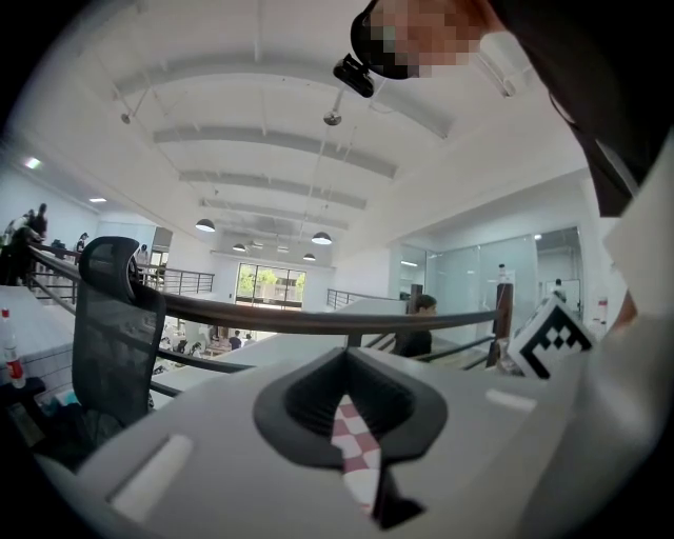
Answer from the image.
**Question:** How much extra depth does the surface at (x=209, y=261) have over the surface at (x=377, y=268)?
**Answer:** About 3.3 feet.

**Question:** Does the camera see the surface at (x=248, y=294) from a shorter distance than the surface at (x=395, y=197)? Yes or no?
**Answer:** No.

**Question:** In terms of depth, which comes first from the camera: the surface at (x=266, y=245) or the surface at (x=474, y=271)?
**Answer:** The surface at (x=474, y=271).

